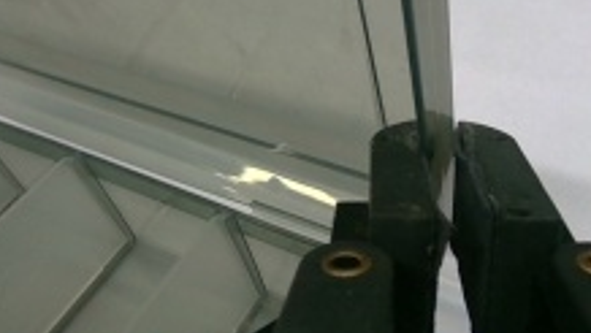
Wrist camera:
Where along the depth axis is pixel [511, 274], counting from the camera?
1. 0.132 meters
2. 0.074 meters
2

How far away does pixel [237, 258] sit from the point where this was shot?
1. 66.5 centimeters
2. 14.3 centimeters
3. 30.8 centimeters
2

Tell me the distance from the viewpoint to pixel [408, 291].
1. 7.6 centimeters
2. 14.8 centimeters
1

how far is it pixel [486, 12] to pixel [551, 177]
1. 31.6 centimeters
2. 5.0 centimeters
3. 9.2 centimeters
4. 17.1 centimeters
3

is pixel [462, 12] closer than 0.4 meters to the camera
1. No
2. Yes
2

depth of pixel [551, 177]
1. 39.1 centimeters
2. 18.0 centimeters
2

